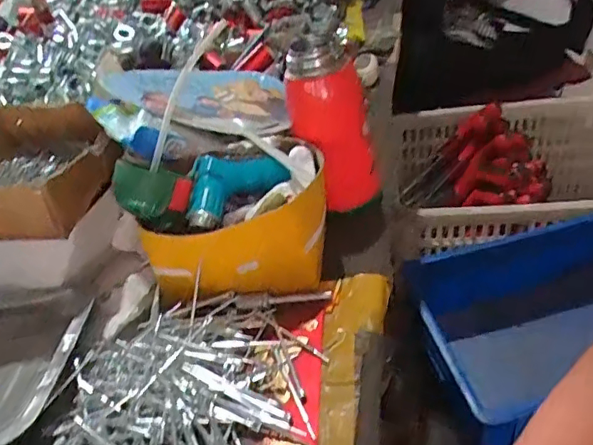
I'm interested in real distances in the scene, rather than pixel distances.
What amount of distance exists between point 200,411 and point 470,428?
61.7 cm

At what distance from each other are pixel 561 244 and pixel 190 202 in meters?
0.791

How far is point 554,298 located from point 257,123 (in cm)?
80.0

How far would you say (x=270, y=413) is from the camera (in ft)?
1.303

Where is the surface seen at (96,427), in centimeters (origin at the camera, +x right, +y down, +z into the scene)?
(-15.4, 15.8, 41.3)

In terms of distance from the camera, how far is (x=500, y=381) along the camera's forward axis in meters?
0.885

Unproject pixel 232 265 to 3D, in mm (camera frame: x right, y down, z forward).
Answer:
(-57, 39, 483)

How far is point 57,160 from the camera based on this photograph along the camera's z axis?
624 mm

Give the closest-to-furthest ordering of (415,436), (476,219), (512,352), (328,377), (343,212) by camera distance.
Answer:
(328,377)
(343,212)
(415,436)
(512,352)
(476,219)

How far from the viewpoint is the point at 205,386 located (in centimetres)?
41.5

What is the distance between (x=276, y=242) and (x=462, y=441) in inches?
23.73

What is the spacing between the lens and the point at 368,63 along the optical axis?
0.970m

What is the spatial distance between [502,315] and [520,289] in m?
0.076

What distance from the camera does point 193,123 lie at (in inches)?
22.50

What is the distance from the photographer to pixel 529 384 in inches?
34.99

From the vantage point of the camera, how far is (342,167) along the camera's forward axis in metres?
0.569

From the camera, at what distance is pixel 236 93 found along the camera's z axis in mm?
709

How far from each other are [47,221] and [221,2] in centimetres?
104.2

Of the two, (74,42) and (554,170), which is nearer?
(74,42)

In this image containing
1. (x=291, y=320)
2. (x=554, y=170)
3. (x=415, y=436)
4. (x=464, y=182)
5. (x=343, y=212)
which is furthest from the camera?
(x=554, y=170)

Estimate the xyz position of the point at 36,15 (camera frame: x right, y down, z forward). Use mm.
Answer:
(-591, -471, 1222)

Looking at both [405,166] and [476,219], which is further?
[405,166]

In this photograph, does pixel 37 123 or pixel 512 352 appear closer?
pixel 37 123
